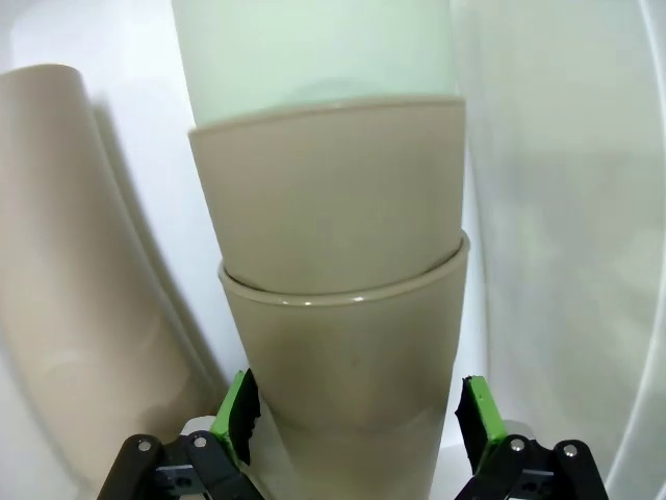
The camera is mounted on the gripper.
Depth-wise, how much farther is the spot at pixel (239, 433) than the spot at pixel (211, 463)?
2.3 centimeters
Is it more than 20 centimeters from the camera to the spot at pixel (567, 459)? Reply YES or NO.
NO
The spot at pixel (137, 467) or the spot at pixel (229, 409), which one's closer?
The spot at pixel (137, 467)
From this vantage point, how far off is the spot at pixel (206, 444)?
8.1 centimeters
